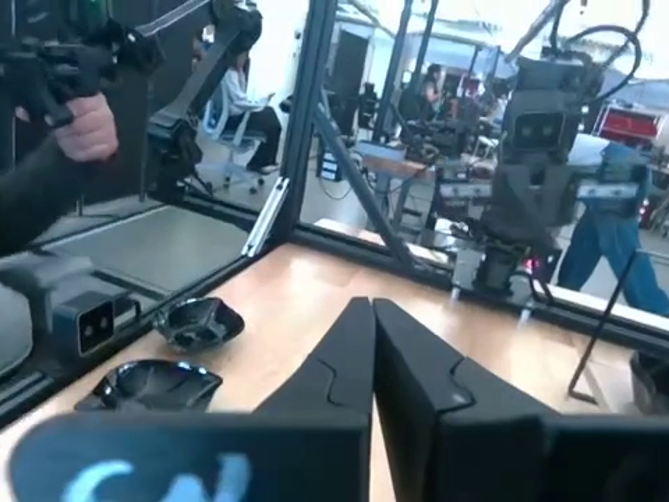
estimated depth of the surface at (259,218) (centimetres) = 71.1
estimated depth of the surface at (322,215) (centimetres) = 87.0
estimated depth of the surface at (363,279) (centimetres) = 67.3
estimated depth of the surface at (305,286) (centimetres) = 62.5
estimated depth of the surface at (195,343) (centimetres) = 44.6
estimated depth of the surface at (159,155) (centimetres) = 83.0
